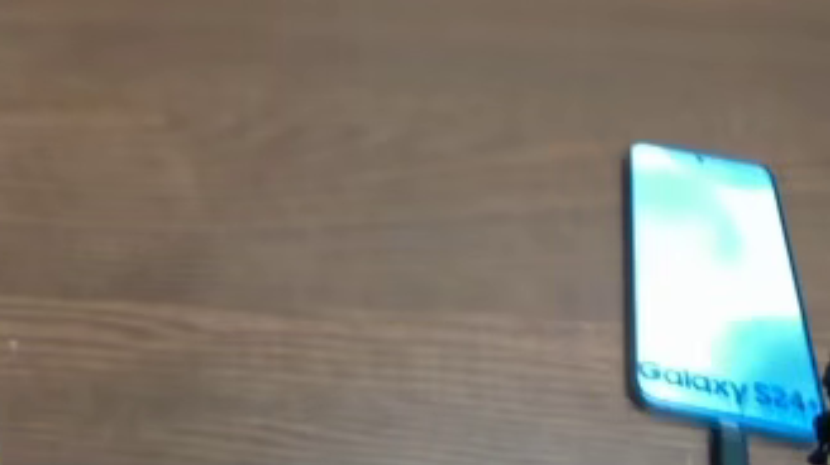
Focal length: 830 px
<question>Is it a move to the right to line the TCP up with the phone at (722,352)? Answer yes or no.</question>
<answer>yes</answer>
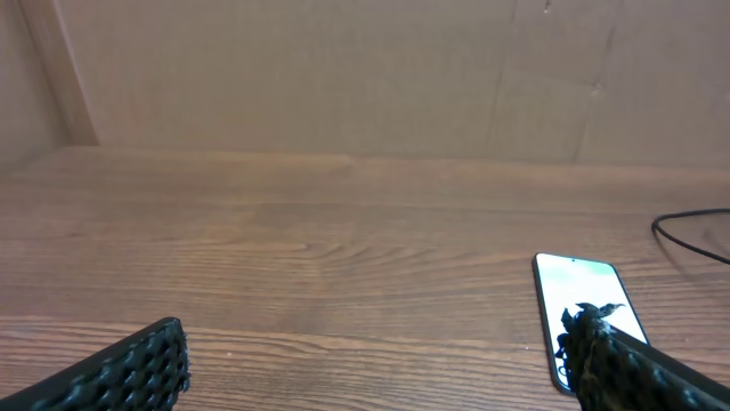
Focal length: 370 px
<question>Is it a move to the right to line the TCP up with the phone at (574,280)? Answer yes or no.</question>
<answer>yes</answer>
